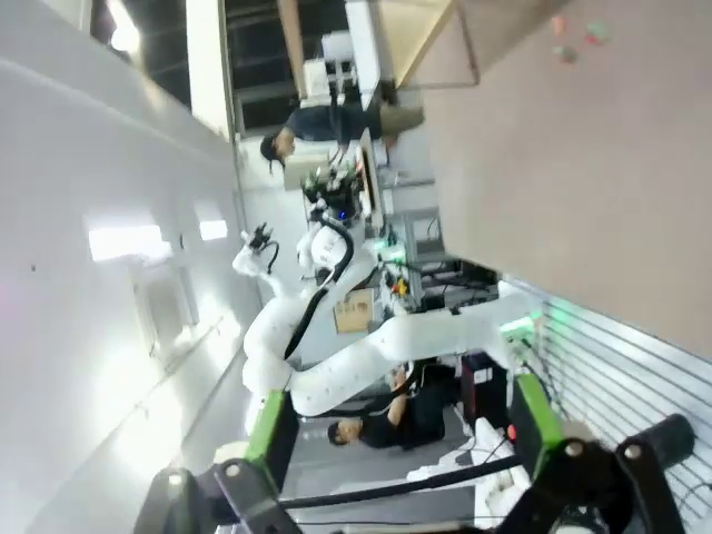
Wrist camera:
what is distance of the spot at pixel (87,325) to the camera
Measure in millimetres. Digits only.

1855

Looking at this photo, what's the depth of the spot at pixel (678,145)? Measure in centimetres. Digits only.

27.1

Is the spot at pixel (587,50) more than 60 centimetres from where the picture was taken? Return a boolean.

false

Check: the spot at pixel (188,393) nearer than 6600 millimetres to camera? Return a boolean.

true

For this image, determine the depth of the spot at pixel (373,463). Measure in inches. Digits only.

147.4

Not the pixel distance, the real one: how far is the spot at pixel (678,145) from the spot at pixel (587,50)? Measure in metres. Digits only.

0.169

